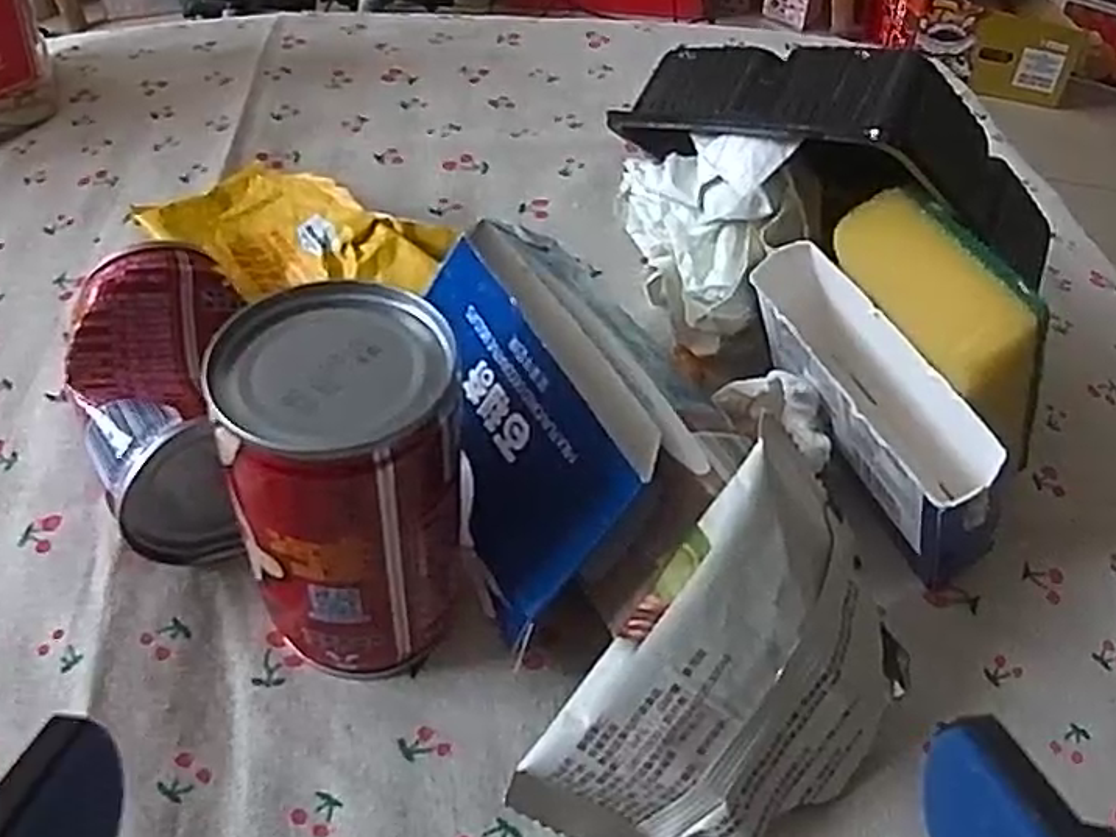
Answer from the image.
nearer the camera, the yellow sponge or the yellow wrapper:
The yellow sponge.
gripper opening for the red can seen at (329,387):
5 cm.
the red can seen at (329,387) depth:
19 cm.
